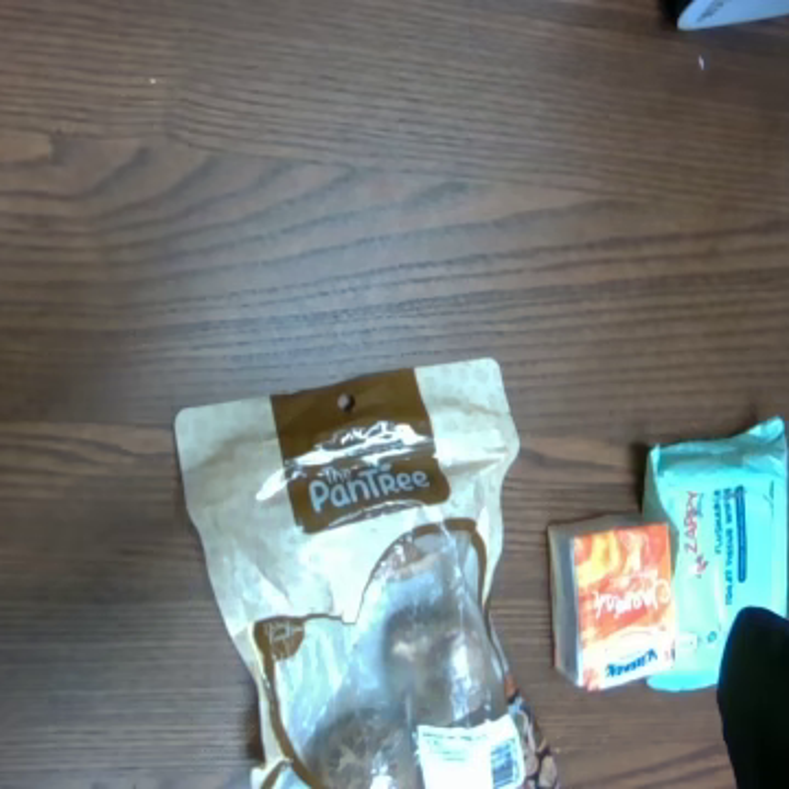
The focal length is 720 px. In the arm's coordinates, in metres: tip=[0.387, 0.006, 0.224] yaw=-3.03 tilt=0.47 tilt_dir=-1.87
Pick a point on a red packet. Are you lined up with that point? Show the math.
Red packet: at (614, 603)
Going straight down, the gripper lands at: (226, 458)
Gap right in the picture ≈ 0.180 m
Gap up in the picture ≈ -0.070 m
Picture right, in the arm's axes = (cos(yaw), sin(yaw)) = (cos(-3.03), sin(-3.03)) = (-0.994, -0.111)
Picture up, in the arm's axes = (-sin(yaw), cos(yaw)) = (0.111, -0.994)
Move = gap right · picture right + gap up · picture up = 0.180 · (-0.994, -0.111) + (-0.070) · (0.111, -0.994) = (-0.187, 0.050) m
Target = tip + move = (0.387, 0.006) + (-0.187, 0.050) = (0.200, 0.056) m
Distance to move = √((-0.187)² + 0.050²) = 0.194 m
Lined up (within 0.02 m)? 0.194 ≥ 0.02, so no
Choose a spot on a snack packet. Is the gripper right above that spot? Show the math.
Snack packet: at (340, 474)
Going straight down, the gripper lands at: (226, 458)
Gap right in the picture ≈ 0.048 m
Gap up in the picture ≈ -0.006 m
Picture right, in the arm's axes = (cos(yaw), sin(yaw)) = (cos(-3.03), sin(-3.03)) = (-0.994, -0.111)
Picture up, in the arm's axes = (-sin(yaw), cos(yaw)) = (0.111, -0.994)
Move = gap right · picture right + gap up · picture up = 0.048 · (-0.994, -0.111) + (-0.006) · (0.111, -0.994) = (-0.048, 0.001) m
Target = tip + move = (0.387, 0.006) + (-0.048, 0.001) = (0.339, 0.007) m
Distance to move = √((-0.048)² + 0.001²) = 0.048 m
Lined up (within 0.02 m)? 0.048 ≥ 0.02, so no
